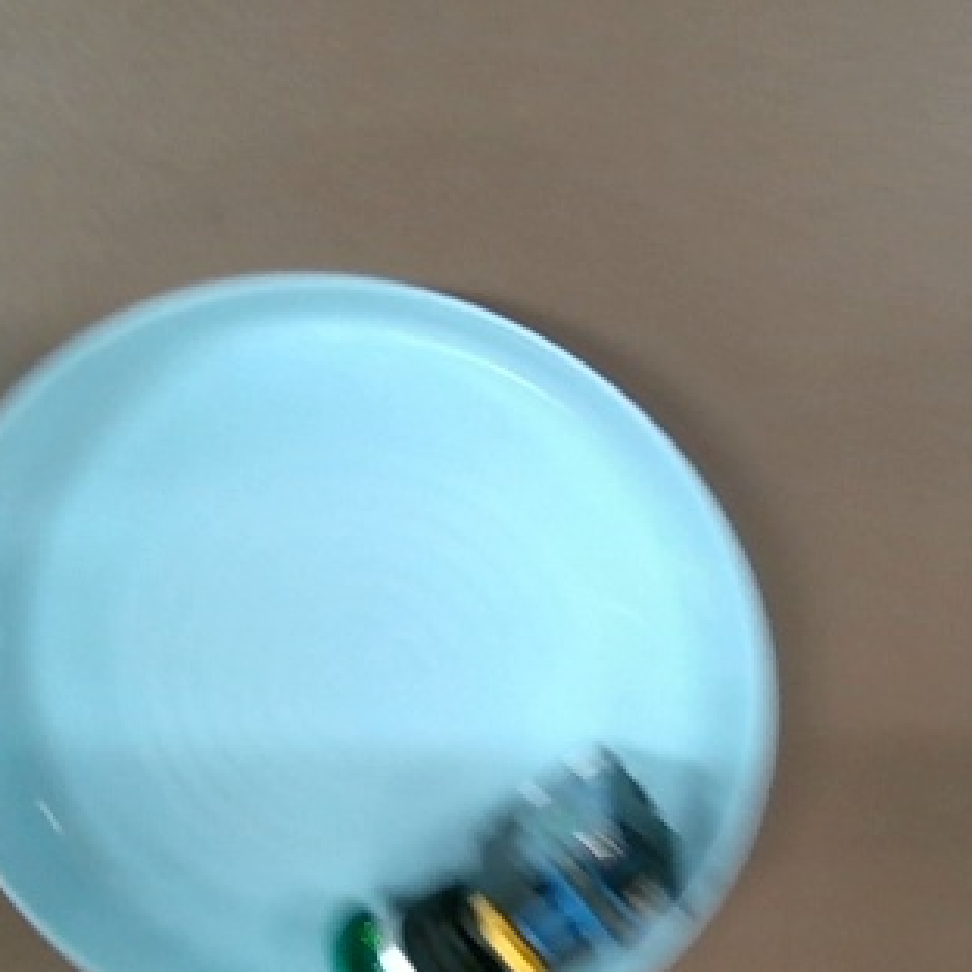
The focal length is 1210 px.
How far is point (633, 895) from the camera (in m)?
0.263
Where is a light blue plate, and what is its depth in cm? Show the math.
Position in the image: (300, 559)
Endpoints: (282, 275), (380, 897)
Span in the image = √((380 − 282)² + (897 − 275)²) = 630 px
Real span ≈ 14.5 cm
Distance from the camera = focal length × real span ÷ span in the image = 1210 × 14.5 ÷ 630 = 27.8 cm
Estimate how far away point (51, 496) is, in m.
0.260
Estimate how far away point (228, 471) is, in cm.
26.2
